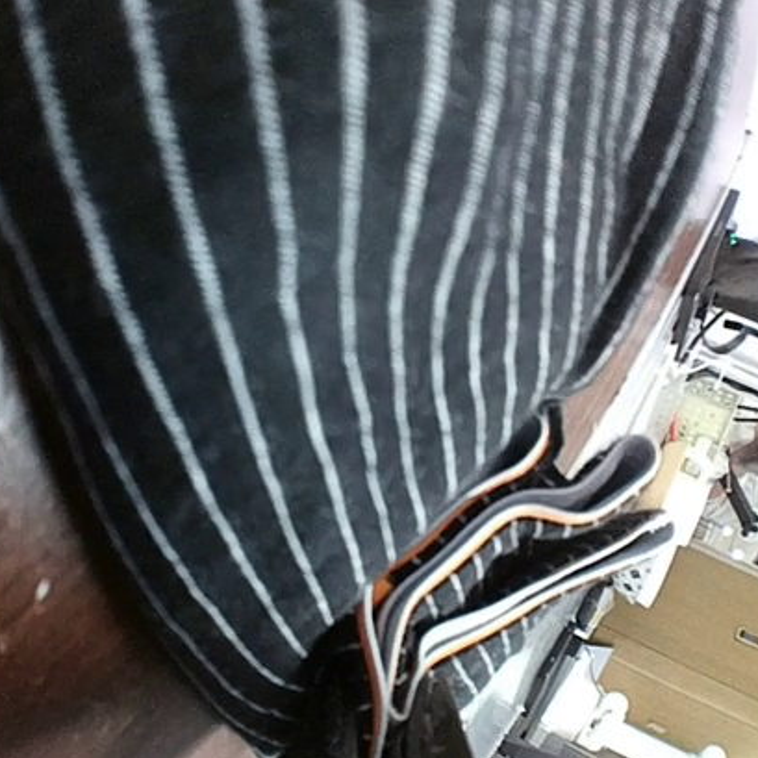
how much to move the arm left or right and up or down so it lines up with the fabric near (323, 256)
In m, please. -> For the TCP to aim directly at the fabric near (323, 256), the required in-plane correction is 0.005m to the left and 0.074m up.
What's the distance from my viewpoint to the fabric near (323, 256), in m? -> From where the picture was taken, the fabric near (323, 256) is about 0.053m away.
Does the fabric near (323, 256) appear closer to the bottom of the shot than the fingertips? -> No.
